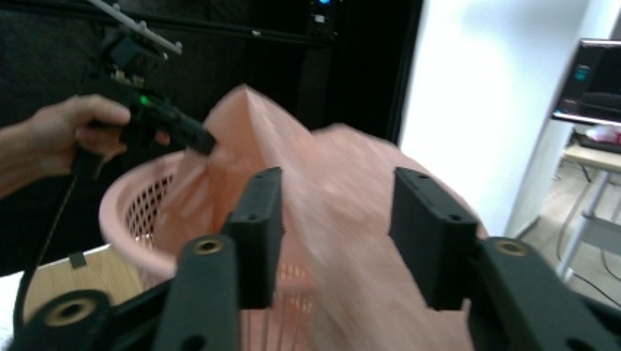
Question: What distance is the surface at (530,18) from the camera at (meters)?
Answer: 1.413 meters

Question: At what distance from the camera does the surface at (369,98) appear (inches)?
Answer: 66.1 inches

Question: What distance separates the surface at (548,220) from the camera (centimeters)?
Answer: 226.3 centimeters

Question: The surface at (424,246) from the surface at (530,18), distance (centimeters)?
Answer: 179.2 centimeters

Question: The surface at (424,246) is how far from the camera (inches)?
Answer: 3.3 inches

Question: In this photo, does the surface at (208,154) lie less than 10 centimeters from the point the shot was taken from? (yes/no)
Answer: no

